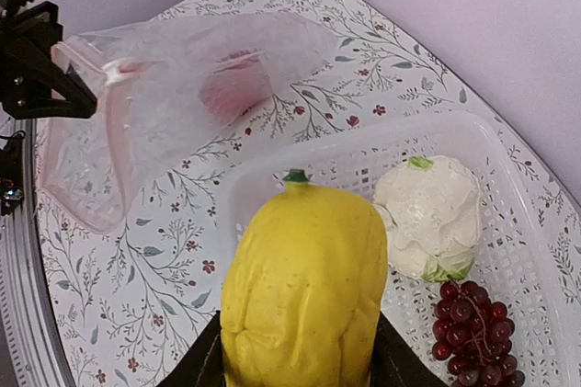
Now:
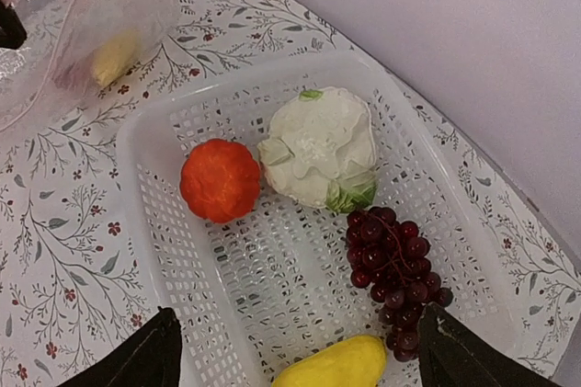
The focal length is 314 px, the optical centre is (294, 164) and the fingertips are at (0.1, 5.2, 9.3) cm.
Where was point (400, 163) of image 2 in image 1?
[499, 228]
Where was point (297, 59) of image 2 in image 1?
[410, 119]
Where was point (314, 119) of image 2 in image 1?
[422, 191]
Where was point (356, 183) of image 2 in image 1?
[454, 261]
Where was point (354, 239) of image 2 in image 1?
[443, 314]
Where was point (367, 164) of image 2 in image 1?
[468, 243]
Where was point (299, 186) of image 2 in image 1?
[398, 256]
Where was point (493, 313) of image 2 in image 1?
out of view
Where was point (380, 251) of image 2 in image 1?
[465, 329]
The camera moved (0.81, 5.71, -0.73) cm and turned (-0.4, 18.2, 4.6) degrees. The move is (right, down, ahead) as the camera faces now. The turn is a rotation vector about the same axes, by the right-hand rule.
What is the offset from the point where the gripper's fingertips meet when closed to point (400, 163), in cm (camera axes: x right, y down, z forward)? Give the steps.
Same point in image 1: (499, 228)
Lens distortion: too large to triangulate
Estimated depth ≈ 29.0 cm
Right of the camera ≈ 10.1 cm
Down from the camera ≈ -0.2 cm
From the fingertips = (right, down, depth) - fingertips = (10.1, -0.2, 29.0) - (0.1, 5.2, 9.3) = (10.0, -5.4, 19.7) cm
Between the fingers? no
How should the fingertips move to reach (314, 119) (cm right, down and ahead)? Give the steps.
Same point in image 1: (422, 191)
Lens distortion: small
With the camera's turn undone = (422, 191) rotated by (0.4, -18.2, -4.6) degrees = (317, 181)
Disparity in y = 181 - 119 = 62 px
Pixels from centre = 181 - 164 = 17 px
Depth = (focal length × move down - pixels from centre × move ahead) / disparity = (314 × 5.71 - 17 × (-0.73)) / 62 = (1792.94 - (-12.41)) / 62 = 1805.35 / 62 = 29.1 cm
Right of the camera ≈ 1.9 cm
Down from the camera ≈ -4.3 cm
From the fingertips = (right, down, depth) - fingertips = (1.9, -4.3, 29.1) - (0.1, 5.2, 9.3) = (1.8, -9.5, 19.8) cm
Between the fingers? no
